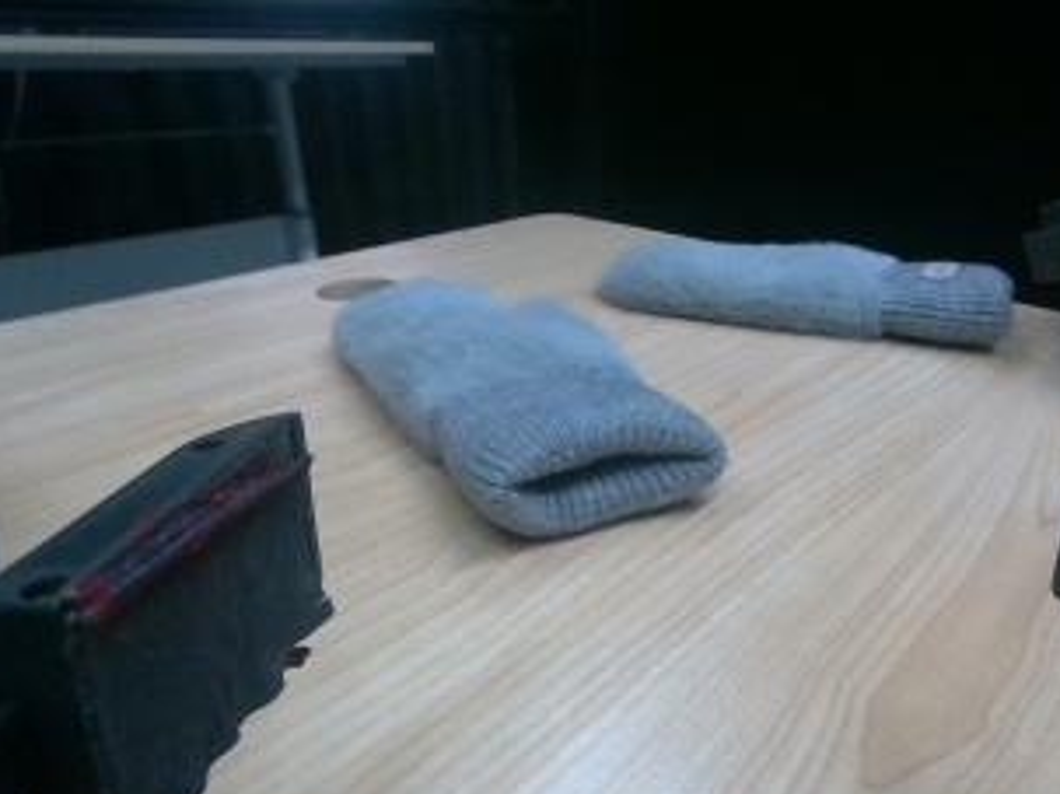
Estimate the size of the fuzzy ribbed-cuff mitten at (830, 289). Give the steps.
Actual size ≈ 20.9 cm
Opposite edges: (608, 266), (1008, 308)
Size in the image = √((1008 - 608)² + (308 - 266)²) = 402 px
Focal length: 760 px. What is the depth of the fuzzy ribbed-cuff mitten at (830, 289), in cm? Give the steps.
Depth = focal length × actual size / size in the image = 760 × 20.9 / 402 = 39.5 cm
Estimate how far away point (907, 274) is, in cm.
39.2
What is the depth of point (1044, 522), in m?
0.242
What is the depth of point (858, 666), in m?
0.185
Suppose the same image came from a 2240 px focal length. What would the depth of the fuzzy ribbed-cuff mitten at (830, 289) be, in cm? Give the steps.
Depth = focal length × actual size / size in the image = 2240 × 20.9 / 402 = 116.5 cm
